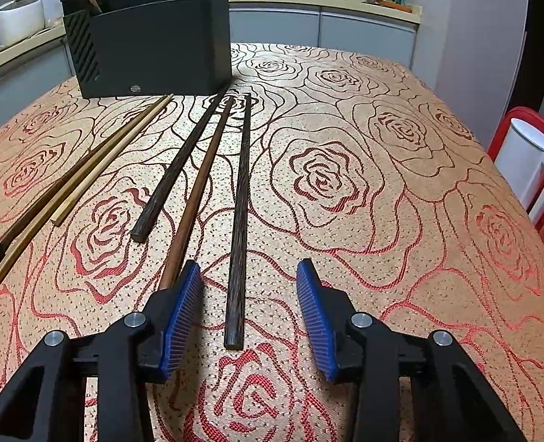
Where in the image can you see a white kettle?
(532,165)

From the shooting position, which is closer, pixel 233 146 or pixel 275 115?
pixel 233 146

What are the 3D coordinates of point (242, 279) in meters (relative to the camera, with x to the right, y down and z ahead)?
(-0.014, 0.027, 0.127)

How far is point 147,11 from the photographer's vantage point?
0.677ft

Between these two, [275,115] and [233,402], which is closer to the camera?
[233,402]

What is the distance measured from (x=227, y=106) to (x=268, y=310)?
208 mm

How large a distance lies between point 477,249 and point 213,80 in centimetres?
29.0

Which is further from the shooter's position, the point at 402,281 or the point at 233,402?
the point at 402,281

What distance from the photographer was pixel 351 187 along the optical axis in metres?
0.180

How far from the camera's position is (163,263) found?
0.133 meters

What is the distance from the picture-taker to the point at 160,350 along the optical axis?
0.070 meters

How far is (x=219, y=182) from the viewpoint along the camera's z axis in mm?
177

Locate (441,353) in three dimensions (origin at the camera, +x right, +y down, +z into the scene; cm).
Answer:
(5.0, 4.0, 6.5)

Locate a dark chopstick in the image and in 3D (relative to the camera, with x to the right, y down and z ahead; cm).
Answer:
(239,219), at (-1.7, -0.1, 15.1)

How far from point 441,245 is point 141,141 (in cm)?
23.7

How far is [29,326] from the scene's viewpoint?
9.5cm

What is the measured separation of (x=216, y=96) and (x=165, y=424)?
29.4 cm

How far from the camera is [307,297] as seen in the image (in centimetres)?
10.6

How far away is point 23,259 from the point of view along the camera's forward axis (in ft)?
0.397
